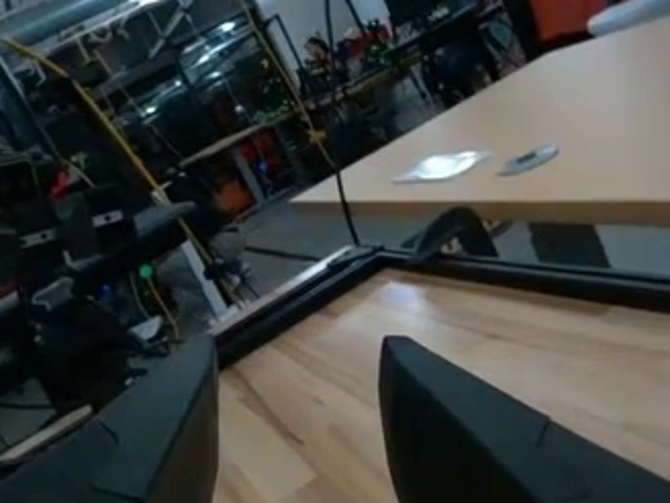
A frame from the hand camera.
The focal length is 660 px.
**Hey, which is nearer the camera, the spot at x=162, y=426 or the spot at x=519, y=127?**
The spot at x=162, y=426.

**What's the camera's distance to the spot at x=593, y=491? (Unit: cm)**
6.4 centimetres.

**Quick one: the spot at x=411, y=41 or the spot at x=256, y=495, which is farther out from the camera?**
The spot at x=411, y=41.

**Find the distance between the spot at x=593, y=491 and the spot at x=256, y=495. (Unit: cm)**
46.0 centimetres.

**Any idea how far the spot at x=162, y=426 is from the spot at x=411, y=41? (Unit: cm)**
472.0 centimetres.

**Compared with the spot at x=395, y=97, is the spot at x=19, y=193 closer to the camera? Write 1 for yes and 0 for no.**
1

